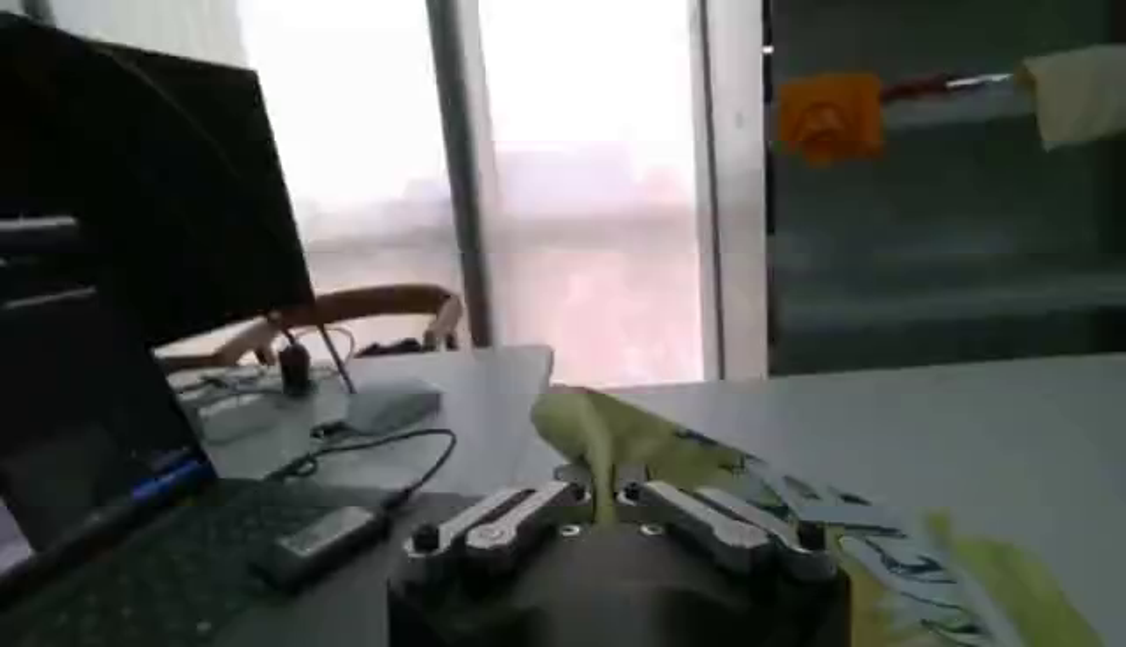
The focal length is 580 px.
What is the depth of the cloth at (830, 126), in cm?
101.8
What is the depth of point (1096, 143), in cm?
135.9
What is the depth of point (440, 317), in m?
1.439
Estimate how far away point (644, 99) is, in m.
1.619
